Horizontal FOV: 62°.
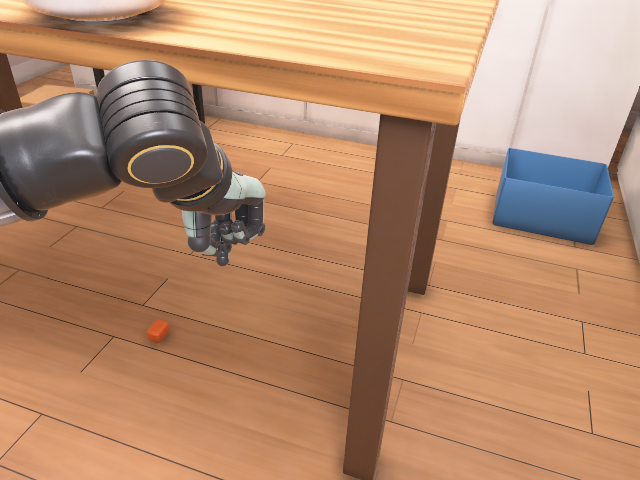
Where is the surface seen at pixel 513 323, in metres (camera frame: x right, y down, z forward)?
(0.506, 0.218, 1.380)

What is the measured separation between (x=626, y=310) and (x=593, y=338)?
0.576 feet

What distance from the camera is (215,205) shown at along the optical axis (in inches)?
18.61

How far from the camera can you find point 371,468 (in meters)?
0.977

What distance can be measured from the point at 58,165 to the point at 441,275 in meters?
1.302

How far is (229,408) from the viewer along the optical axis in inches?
44.65

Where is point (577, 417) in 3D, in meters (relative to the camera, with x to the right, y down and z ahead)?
(0.559, 0.385, 1.146)

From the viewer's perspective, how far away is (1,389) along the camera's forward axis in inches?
45.42

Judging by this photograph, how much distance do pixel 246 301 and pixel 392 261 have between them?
30.65 inches

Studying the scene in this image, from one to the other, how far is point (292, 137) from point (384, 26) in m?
1.573

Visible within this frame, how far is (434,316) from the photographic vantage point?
54.78 inches

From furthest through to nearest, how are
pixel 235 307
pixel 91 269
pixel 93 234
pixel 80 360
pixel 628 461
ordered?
pixel 93 234 > pixel 91 269 > pixel 235 307 > pixel 80 360 > pixel 628 461

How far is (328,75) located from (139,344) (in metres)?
0.942

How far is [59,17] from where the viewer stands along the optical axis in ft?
2.315

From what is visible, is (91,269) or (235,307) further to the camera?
(91,269)

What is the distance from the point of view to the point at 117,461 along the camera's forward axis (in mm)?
1025

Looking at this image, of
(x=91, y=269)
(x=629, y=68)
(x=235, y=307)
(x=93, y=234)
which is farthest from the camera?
(x=629, y=68)

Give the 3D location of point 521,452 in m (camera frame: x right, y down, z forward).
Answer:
(0.409, 0.432, 1.072)

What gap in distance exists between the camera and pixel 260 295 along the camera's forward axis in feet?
4.709

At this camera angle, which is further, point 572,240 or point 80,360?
point 572,240

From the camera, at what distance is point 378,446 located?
0.943m

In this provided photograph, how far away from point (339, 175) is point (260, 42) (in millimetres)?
1380

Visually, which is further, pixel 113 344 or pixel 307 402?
pixel 113 344
